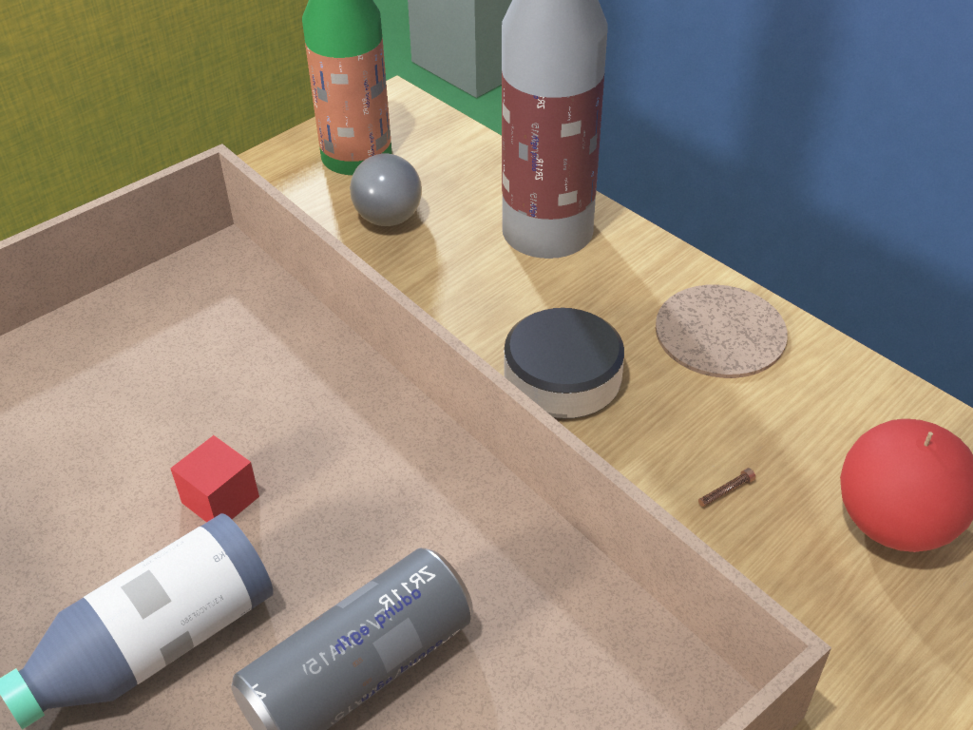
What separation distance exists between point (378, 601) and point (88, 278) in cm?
40.8

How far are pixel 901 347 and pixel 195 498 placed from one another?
73.8 cm

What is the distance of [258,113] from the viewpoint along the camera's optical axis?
1.217 m

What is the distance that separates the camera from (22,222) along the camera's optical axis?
1.081 metres

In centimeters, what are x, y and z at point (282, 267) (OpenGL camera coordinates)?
(-16.4, 7.8, -91.3)

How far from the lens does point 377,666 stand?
61.8cm

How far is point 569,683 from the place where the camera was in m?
0.652

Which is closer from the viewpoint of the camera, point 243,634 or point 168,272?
point 243,634

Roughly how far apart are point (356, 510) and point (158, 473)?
0.140 metres

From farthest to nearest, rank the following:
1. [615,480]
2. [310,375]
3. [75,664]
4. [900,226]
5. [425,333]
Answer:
[900,226], [310,375], [425,333], [615,480], [75,664]

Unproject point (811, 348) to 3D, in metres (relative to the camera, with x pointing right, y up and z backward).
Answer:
(0.242, 0.012, -0.846)

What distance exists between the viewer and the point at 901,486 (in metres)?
0.671

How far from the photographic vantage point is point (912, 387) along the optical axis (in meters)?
0.817

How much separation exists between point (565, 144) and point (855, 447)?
307mm

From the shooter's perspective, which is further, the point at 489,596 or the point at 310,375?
the point at 310,375

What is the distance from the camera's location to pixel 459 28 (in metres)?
2.297

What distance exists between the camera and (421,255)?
926 mm
